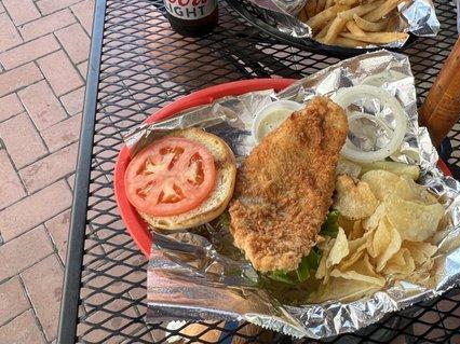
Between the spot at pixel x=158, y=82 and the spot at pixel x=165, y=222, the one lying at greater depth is the spot at pixel x=158, y=82.
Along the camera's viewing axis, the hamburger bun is 0.630 m out.
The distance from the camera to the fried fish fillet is 0.649 m.
